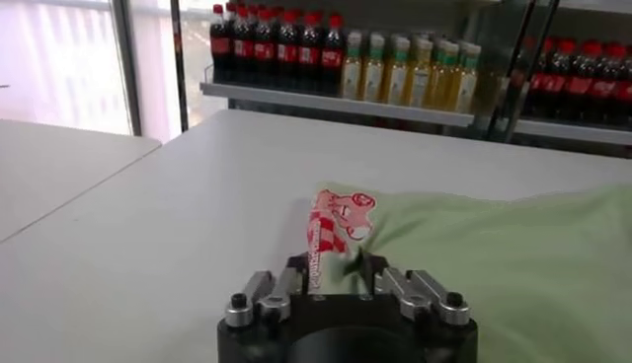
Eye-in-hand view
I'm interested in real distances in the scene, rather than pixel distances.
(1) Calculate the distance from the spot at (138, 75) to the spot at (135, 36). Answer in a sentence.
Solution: I'd say 0.199 metres.
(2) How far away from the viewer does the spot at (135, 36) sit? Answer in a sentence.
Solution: The camera is 1.660 metres from the spot at (135, 36).
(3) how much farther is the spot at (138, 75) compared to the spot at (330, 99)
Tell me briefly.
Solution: Around 0.718 metres deeper.
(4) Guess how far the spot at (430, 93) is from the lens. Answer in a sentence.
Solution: It's about 1.036 metres away.
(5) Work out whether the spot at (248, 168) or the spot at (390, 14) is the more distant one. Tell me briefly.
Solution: The spot at (390, 14), I'd say.
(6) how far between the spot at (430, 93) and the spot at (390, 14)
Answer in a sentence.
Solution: That's roughly 0.409 metres.
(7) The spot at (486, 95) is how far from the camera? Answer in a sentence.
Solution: It's 0.971 metres away.
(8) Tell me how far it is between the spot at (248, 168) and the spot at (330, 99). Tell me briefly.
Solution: approx 0.720 metres
